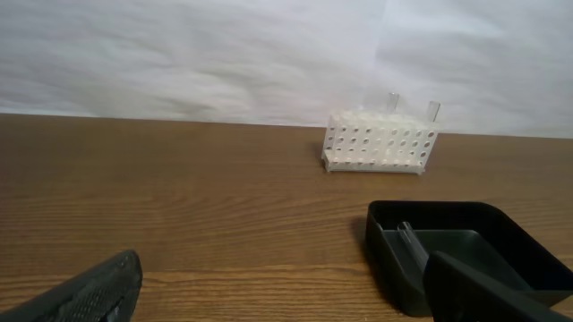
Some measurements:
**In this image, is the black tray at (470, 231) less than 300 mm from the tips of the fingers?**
nope

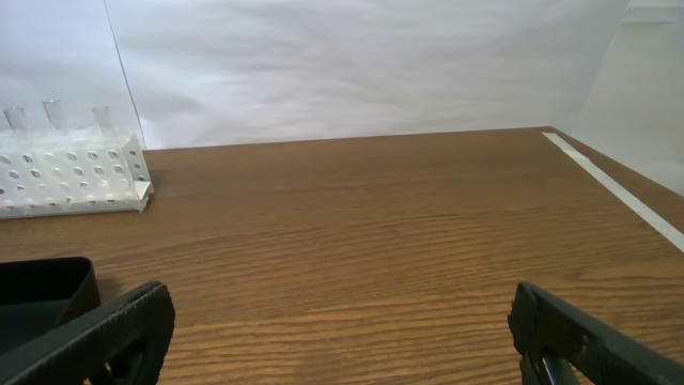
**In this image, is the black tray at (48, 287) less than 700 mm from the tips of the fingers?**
yep

